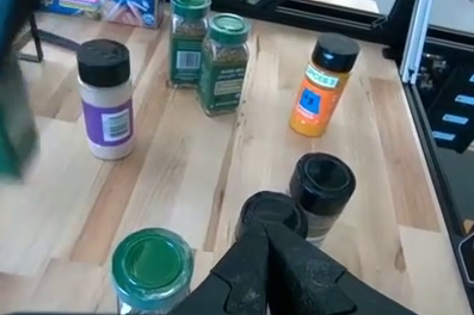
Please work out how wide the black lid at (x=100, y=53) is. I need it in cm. 4.2
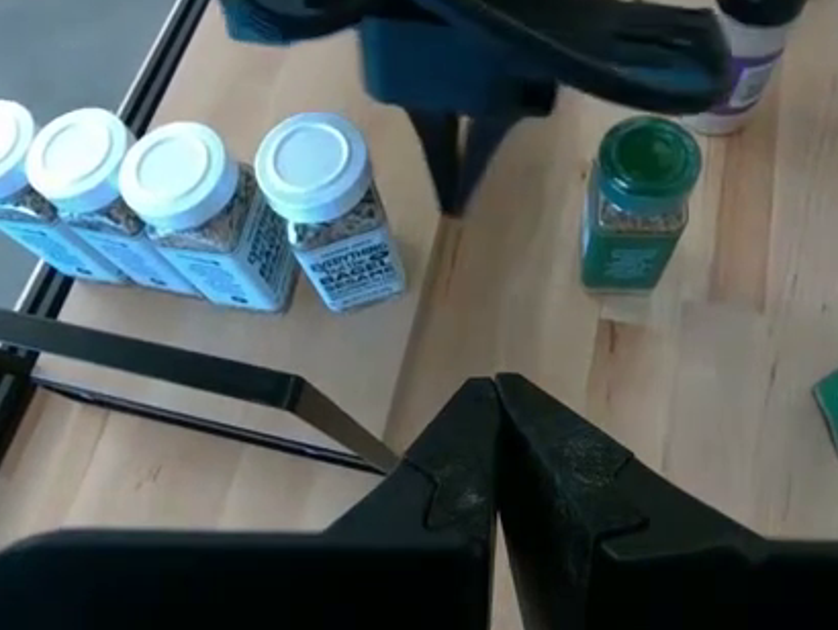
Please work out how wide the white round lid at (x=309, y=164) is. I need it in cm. 4.4
